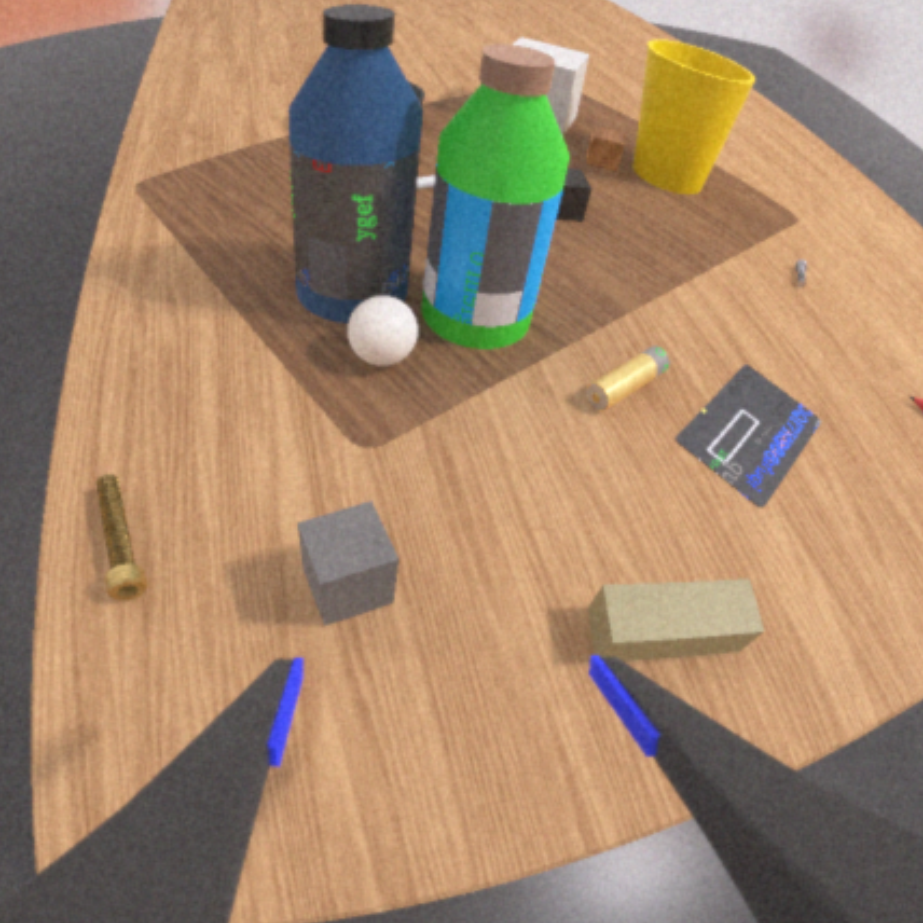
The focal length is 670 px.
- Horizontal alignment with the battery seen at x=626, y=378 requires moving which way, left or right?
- Right, that's it.
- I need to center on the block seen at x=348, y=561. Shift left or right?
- Easy: left.
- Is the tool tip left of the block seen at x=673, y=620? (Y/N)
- Y
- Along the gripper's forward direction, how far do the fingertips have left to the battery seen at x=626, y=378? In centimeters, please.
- 16.4 cm in the pointing direction.
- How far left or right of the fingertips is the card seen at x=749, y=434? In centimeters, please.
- From here, 16.7 cm right.
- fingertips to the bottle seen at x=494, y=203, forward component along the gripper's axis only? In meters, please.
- Roughly 0.134 m.
